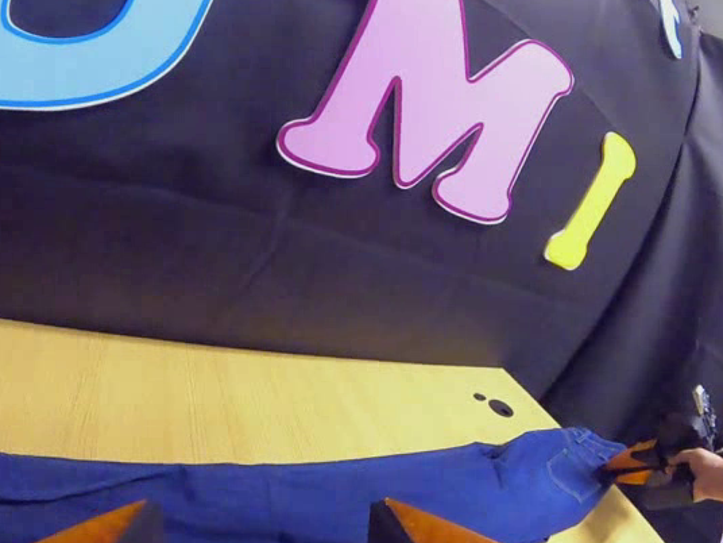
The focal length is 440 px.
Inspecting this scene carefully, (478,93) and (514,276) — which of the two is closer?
(478,93)

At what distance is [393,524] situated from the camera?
11.7cm

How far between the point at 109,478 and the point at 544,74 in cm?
71.5

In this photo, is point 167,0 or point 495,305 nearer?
point 167,0

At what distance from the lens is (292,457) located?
440 mm

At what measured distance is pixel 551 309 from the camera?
0.77m

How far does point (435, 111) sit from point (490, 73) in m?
0.10

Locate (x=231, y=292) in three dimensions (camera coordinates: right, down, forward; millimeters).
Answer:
(-155, 27, 497)

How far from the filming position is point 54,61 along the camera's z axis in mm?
264

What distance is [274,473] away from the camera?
1.317 feet

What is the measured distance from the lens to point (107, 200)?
1.219ft

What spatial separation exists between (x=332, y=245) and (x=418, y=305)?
0.627 ft

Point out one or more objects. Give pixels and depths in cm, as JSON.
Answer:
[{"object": "table", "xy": [217, 400], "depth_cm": 47.9}]

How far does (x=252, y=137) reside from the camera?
1.286 feet

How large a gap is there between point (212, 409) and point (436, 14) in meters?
0.57

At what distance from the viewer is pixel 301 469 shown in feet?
1.39

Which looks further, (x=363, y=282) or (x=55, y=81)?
(x=363, y=282)

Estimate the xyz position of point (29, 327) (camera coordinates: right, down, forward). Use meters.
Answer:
(-0.432, 0.075, 0.439)
